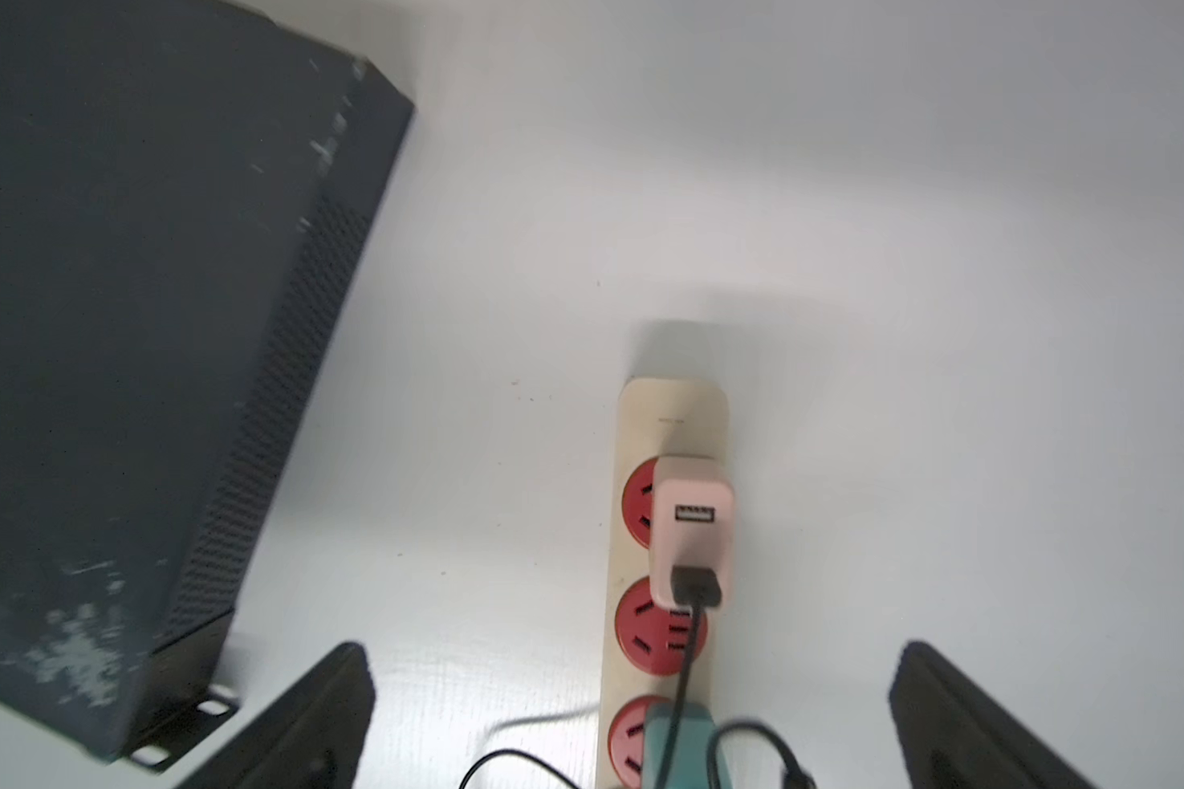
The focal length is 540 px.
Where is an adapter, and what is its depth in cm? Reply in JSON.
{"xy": [693, 494], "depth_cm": 17.2}
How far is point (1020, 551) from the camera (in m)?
0.238
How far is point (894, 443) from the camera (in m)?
0.243
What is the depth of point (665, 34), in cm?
25.4
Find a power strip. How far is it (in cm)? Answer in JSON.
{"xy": [672, 414], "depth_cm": 22.1}
